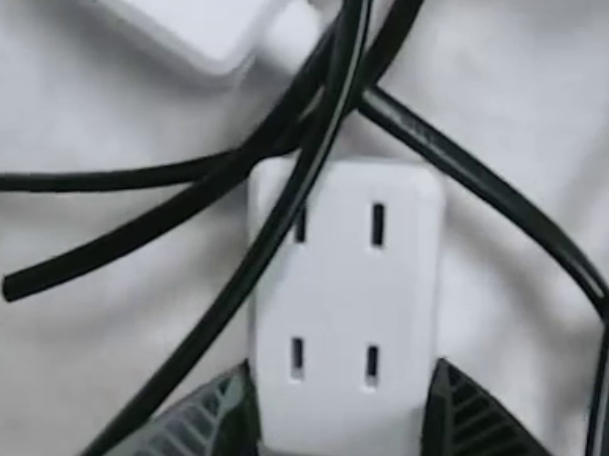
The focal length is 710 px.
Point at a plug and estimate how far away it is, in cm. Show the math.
Position in the image: (344, 305)
Edge pixels: (253, 319), (434, 330)
Span in pixels = √((434 - 253)² + (330 - 319)²) = 181 px
Real span ≈ 3.0 cm
Distance = focal length · real span / span in pixels = 710 · 3.0 / 181 = 11.8 cm
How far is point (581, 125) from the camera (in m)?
0.120
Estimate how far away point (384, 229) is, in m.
0.112
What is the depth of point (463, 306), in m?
0.128
